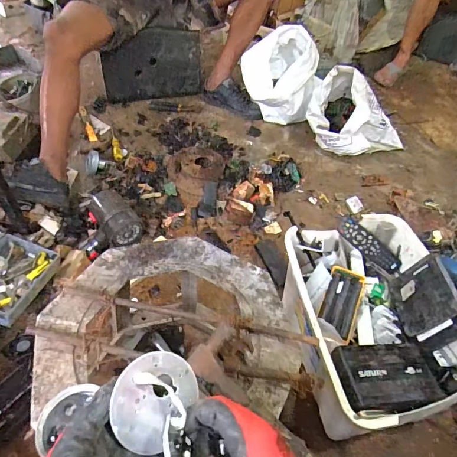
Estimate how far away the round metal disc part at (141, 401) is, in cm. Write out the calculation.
Edges: (153, 351), (153, 455)
Physical span ~ 9.6 cm
Span in the image = 455 - 351 = 104 px
Focal length ~ 370 px
Depth = focal length * physical span / span in the image = 370 * 9.6 / 104 = 34.2 cm
